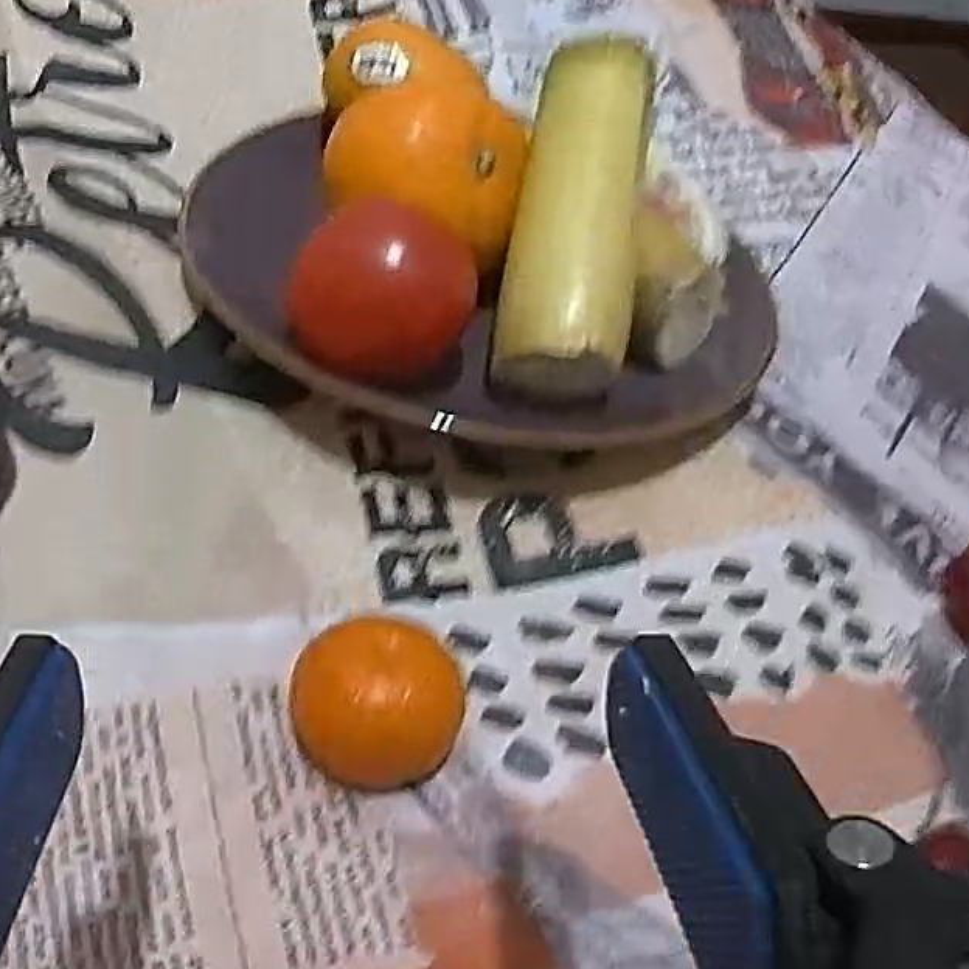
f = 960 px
Would a ruler show the red tomato located at (385, 275) as wider than 4 in? Return a boolean.
Answer:
False
Which is farther away in this picture, the fruit plate located at (255, 205) or the red tomato located at (385, 275)?
Answer:
The fruit plate
